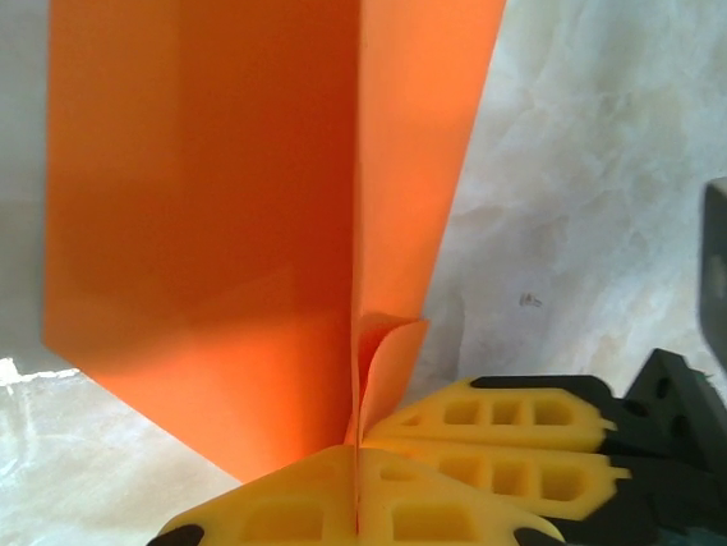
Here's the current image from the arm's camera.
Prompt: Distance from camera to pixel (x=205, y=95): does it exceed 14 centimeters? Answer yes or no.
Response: No

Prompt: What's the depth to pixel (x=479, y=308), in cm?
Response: 16.4 centimeters

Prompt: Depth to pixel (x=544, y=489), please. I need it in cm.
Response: 9.9 centimeters

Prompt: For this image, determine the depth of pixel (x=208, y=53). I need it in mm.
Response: 87 millimeters

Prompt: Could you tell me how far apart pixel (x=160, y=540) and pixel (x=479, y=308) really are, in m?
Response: 0.124 meters

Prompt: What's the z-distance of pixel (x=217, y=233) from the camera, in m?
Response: 0.101 meters

